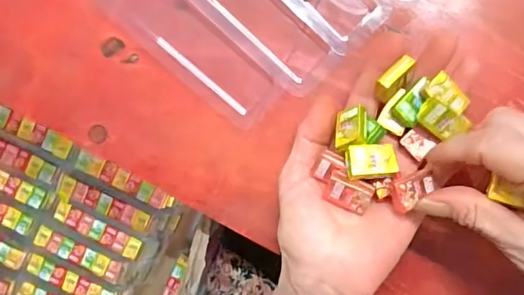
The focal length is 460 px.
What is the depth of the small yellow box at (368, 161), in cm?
24.0
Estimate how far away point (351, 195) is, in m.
0.243
